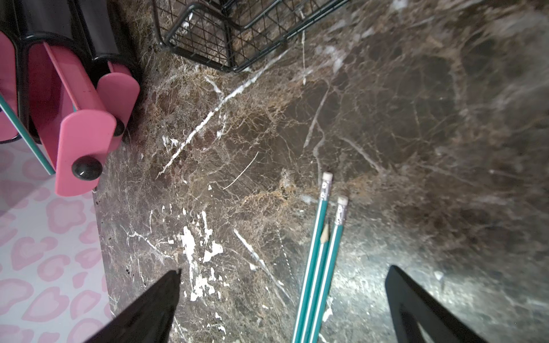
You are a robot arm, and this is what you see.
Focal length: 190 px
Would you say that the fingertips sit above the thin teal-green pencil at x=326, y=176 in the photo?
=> no
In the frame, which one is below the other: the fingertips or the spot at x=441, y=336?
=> the spot at x=441, y=336
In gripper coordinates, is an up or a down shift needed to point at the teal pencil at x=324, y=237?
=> down
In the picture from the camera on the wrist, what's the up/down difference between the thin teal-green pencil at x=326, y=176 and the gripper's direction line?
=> up: 0.020 m
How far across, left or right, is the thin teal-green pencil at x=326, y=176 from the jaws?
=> right: 0.036 m
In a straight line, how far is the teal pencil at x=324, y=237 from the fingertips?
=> 0.067 m
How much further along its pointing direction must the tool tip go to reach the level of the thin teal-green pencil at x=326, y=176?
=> 0.068 m
